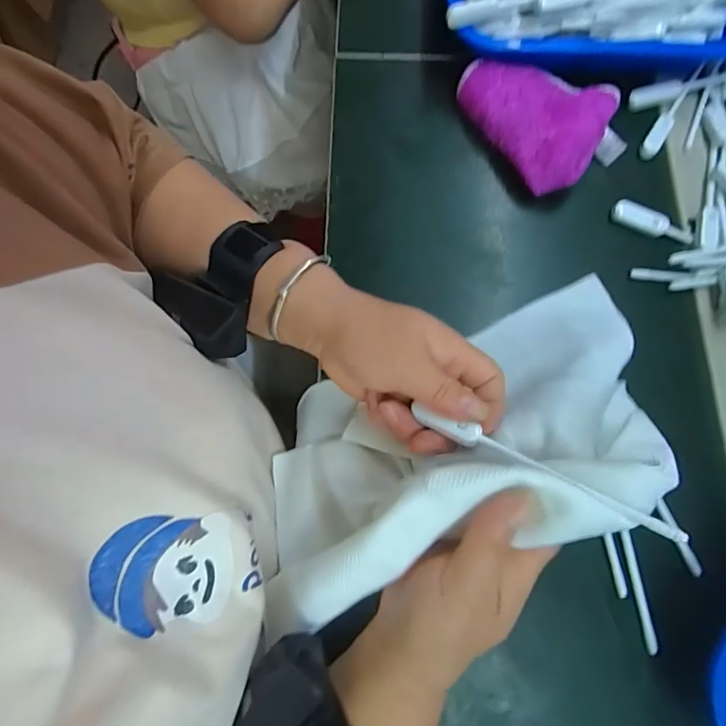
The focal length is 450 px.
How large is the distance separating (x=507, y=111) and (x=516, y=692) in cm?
42.5

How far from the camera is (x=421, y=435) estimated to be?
26.5 cm

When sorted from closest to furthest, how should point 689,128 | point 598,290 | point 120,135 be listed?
point 120,135 → point 598,290 → point 689,128

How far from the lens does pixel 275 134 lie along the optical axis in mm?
693

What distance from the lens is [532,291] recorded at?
35.9cm

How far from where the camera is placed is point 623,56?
37.8 cm

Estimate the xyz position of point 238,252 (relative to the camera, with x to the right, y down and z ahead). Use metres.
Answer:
(-0.076, -0.067, 0.275)

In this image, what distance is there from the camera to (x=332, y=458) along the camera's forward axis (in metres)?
0.312

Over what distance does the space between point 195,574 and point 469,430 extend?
6.20 inches

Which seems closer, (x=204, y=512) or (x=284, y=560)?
(x=204, y=512)

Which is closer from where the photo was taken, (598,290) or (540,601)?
(540,601)

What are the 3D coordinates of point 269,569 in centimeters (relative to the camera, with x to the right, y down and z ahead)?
(-6.2, 13.7, 29.9)

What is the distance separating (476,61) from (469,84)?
1.9cm

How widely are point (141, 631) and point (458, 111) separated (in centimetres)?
44.0

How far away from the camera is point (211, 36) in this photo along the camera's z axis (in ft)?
1.903

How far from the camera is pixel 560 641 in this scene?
298 millimetres

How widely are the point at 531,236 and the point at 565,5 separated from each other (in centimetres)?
18.4

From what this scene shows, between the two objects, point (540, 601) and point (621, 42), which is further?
point (621, 42)

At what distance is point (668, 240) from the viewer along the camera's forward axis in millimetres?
365

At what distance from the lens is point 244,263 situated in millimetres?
274

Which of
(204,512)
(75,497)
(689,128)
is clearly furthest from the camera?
(689,128)

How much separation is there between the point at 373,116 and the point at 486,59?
0.105 meters

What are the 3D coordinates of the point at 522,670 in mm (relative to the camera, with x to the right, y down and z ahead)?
(104, 200, 293)
